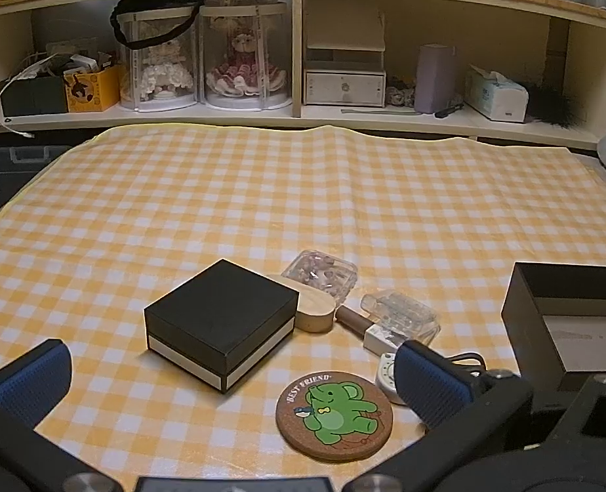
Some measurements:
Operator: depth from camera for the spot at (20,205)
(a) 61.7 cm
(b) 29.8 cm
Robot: (a) 61.7 cm
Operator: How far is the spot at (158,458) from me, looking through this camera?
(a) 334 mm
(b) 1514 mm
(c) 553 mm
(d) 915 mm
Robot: (a) 334 mm
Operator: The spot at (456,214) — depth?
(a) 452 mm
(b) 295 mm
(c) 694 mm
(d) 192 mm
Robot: (c) 694 mm
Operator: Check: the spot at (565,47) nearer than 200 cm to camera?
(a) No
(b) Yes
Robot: (b) Yes
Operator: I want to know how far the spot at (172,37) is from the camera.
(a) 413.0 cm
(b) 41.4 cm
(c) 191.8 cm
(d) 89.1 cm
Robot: (d) 89.1 cm
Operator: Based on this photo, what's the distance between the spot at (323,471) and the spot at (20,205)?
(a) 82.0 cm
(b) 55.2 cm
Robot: (b) 55.2 cm
